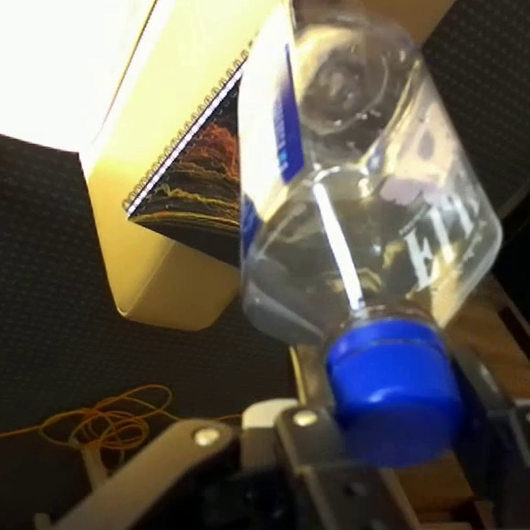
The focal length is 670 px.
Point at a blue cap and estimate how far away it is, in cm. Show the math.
Position in the image: (391, 375)
Edges: (376, 321), (413, 464)
Apparent span = √((413 - 376)² + (464 - 321)²) = 148 px
Physical span ≈ 3.4 cm
Depth = focal length × physical span / apparent span = 670 × 3.4 / 148 = 15.4 cm
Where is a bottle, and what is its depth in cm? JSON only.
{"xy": [370, 233], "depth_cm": 17.3}
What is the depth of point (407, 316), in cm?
16.0
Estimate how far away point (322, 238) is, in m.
0.175
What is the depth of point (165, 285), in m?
0.632
